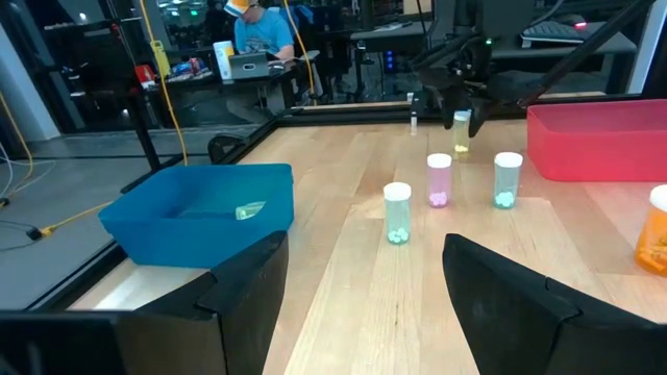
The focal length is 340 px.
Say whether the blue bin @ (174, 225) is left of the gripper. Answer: Yes
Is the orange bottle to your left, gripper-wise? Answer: No
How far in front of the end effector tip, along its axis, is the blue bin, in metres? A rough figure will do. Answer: 0.20
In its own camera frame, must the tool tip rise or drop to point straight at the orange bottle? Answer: down
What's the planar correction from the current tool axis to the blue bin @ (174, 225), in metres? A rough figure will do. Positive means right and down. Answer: (-0.17, 0.09)
